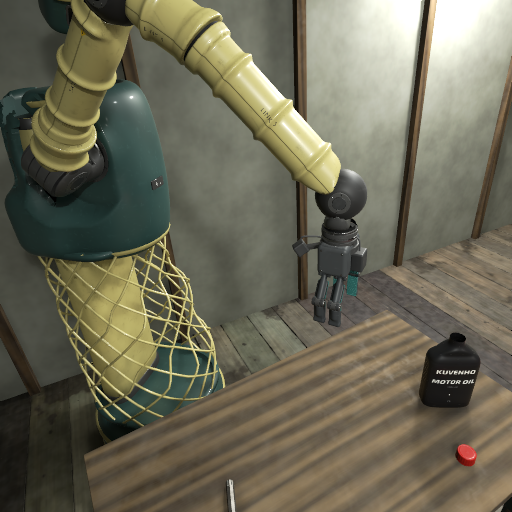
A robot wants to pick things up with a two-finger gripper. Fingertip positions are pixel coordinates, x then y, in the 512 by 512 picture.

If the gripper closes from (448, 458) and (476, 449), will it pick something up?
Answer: Yes

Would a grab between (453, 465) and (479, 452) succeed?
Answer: Yes

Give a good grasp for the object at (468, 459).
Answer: [[450, 449], [481, 465]]

